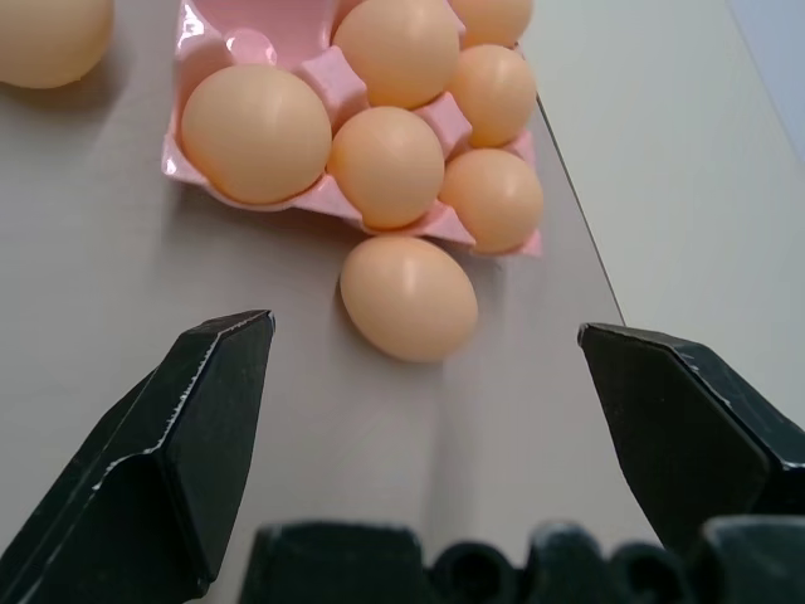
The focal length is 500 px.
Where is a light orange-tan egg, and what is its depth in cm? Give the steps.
Location: (493, 189)
Endpoints: (466, 155), (525, 240)
Size in pixels = √((525 - 466)² + (240 - 155)²) = 103 px
Actual size ≈ 3.8 cm
Distance from the camera = focal length × actual size / size in pixels = 500 × 3.8 / 103 = 18.4 cm
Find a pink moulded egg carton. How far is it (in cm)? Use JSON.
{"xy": [286, 34], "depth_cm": 17.0}
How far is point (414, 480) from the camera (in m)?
0.165
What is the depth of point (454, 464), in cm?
17.4
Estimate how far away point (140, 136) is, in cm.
15.4
